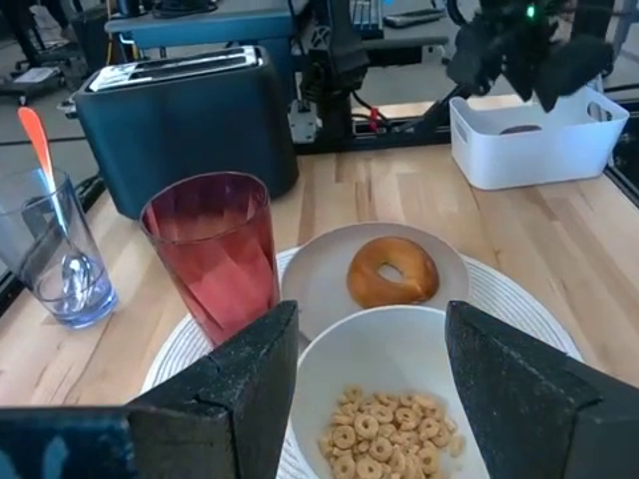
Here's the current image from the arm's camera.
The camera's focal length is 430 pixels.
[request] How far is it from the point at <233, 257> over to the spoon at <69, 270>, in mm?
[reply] 222mm
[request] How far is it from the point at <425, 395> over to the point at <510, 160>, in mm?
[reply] 338mm
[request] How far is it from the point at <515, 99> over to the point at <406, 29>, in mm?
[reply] 375mm
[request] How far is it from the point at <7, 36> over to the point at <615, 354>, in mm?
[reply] 5756mm
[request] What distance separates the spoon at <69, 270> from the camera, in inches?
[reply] 16.4in
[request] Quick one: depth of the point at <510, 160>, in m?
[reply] 0.525m
